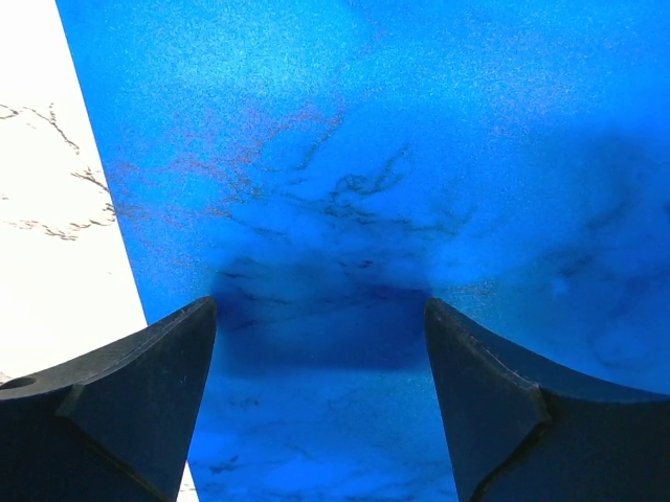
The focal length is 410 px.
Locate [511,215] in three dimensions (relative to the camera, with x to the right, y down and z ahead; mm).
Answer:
(59, -14, 141)

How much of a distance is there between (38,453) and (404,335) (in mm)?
117

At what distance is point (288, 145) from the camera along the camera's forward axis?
13.5 centimetres

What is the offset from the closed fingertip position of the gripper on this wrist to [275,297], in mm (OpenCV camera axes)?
(-16, -4, 2)

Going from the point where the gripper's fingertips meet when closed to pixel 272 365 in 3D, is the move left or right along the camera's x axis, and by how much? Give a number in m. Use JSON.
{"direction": "left", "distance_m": 0.019}

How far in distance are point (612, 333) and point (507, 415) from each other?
10.3 centimetres

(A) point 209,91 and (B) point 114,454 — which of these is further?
(A) point 209,91

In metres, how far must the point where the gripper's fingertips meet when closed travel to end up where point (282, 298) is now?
0.014

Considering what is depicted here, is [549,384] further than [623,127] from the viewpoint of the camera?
No

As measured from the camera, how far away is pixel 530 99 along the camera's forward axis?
12.9 cm

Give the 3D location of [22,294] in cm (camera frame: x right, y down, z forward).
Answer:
(-11.9, 1.4, 15.2)

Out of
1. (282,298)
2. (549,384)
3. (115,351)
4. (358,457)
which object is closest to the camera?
(549,384)

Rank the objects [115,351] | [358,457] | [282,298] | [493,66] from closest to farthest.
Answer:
1. [115,351]
2. [493,66]
3. [282,298]
4. [358,457]

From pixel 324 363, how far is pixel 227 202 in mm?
70

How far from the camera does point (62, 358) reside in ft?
0.524

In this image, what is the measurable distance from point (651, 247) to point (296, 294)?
12.7cm

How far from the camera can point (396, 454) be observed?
171 millimetres

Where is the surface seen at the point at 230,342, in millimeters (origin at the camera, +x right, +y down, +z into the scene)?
(-41, 33, 157)

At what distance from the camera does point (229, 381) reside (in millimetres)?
162

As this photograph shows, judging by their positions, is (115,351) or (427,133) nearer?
(115,351)

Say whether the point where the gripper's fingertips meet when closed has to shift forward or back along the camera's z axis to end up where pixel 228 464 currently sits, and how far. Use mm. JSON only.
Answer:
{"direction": "forward", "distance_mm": 25}

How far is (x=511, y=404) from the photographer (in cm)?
7.6

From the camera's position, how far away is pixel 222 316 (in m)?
0.154

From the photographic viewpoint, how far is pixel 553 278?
0.147 meters

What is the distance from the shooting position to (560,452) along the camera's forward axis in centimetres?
6.0

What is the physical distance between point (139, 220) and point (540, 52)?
143mm

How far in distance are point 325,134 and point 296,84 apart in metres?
0.018
